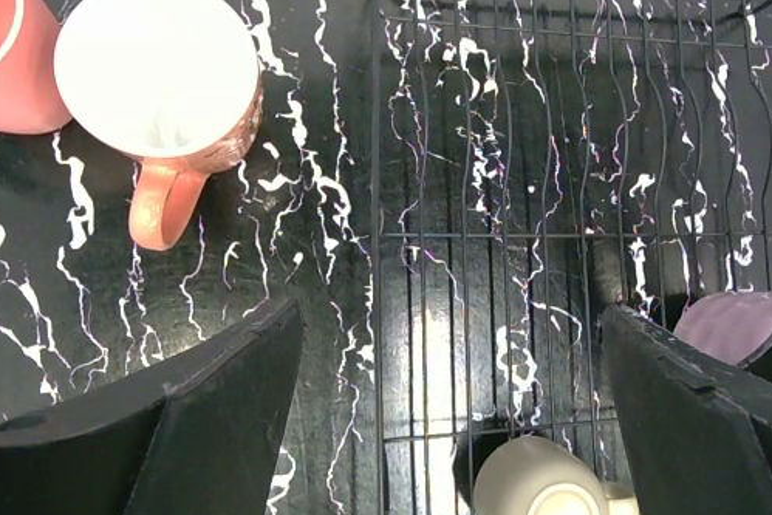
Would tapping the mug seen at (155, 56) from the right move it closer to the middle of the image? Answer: No
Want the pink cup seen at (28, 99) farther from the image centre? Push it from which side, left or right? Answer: Right
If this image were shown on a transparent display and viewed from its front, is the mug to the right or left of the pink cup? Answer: Right
